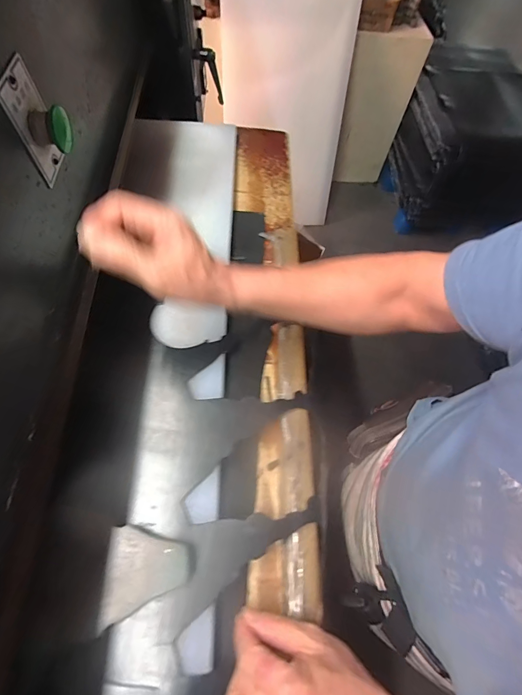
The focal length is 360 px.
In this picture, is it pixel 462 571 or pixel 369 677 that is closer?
pixel 462 571

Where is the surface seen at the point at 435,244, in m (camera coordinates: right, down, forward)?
(0.952, -0.569, 1.873)

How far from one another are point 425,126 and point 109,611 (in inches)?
69.52

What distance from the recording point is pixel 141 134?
2.081 feet

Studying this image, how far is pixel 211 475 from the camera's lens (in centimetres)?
39.0

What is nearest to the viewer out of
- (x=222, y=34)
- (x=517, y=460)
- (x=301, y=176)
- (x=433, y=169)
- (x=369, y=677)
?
(x=517, y=460)

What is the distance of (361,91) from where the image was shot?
59.33 inches

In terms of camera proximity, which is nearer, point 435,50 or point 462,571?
point 462,571

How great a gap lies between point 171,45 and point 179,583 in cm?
89.4

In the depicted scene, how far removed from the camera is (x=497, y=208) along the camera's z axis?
1480 mm

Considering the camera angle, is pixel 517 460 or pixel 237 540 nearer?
pixel 517 460

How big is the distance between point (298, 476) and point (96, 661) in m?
0.228

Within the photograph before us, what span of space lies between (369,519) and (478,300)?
1.027 ft

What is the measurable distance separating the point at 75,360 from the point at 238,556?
0.851ft

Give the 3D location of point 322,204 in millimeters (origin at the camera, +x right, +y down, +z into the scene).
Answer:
(317, -743, 1768)

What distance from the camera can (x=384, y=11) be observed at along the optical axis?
125.8cm

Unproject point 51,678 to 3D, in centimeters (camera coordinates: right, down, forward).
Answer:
(-16.0, 25.2, 29.8)

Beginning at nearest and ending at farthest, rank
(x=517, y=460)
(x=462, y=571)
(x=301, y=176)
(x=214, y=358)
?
(x=517, y=460)
(x=462, y=571)
(x=214, y=358)
(x=301, y=176)

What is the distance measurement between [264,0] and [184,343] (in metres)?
1.414

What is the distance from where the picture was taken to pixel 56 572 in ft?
1.123

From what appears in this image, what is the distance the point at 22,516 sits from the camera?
14.15 inches

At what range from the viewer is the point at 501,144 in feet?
4.460

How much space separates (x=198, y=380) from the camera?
0.433m
